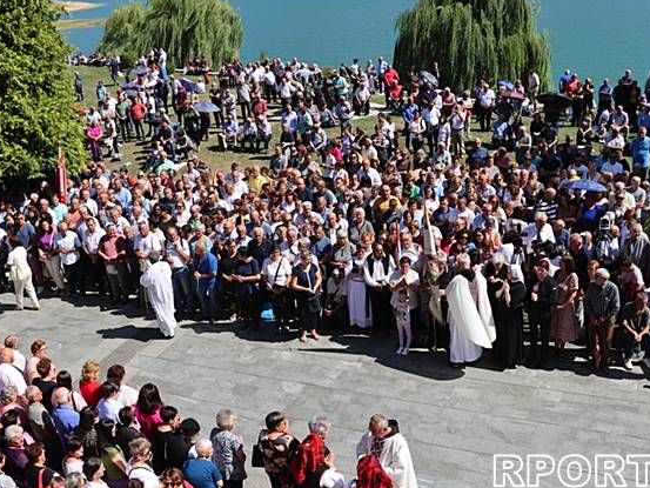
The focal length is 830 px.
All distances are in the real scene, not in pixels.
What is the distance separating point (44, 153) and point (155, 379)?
26.7ft

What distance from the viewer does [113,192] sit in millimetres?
16421

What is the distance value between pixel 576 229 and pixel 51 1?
40.7ft

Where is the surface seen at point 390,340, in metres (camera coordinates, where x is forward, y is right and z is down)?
(12.26, 0.96, 1.42)

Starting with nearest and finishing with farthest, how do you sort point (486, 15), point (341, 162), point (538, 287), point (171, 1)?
point (538, 287) < point (341, 162) < point (486, 15) < point (171, 1)

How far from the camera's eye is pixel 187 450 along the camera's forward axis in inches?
301

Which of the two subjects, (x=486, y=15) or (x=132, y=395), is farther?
(x=486, y=15)

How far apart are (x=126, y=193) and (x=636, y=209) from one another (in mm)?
9487

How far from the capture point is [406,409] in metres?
10.3

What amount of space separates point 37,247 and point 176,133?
922cm

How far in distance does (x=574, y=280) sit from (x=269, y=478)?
15.8ft

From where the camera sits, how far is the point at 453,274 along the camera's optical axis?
1126 cm

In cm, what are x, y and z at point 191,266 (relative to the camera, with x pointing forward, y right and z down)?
(1331, -216, 36)

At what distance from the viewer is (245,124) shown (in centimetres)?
2358

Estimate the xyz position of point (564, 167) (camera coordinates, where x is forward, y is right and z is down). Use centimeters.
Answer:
(1728, 491, -157)

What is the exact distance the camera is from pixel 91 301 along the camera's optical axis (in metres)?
14.7

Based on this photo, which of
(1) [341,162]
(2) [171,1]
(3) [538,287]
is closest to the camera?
(3) [538,287]

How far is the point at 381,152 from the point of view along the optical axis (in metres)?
20.2

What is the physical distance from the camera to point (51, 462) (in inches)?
330

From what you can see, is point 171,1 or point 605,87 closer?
point 605,87

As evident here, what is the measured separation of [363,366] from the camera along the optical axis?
11.5m

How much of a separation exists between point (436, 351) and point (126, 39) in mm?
34031

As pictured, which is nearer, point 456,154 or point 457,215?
point 457,215
